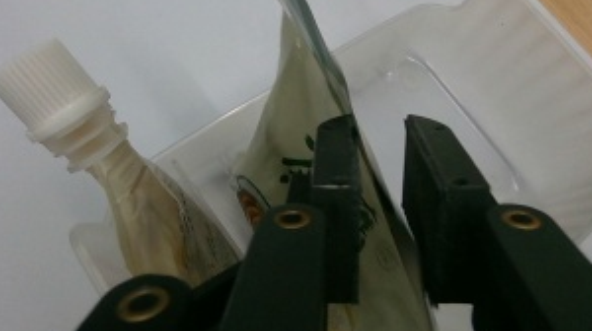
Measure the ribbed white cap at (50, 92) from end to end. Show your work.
Physical size ~ 1.7 cm
Edge pixels: (21, 55), (75, 123)
Apparent size = sqrt((75 - 21)**2 + (123 - 55)**2) = 87 px
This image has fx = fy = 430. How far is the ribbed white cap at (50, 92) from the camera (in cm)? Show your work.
Depth = focal length * physical size / apparent size = 430 * 1.7 / 87 = 8.4 cm
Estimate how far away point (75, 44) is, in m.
0.26
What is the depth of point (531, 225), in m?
0.07
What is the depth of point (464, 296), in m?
0.08
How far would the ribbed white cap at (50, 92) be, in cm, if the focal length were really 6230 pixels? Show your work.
Depth = focal length * physical size / apparent size = 6230 * 1.7 / 87 = 121.7 cm
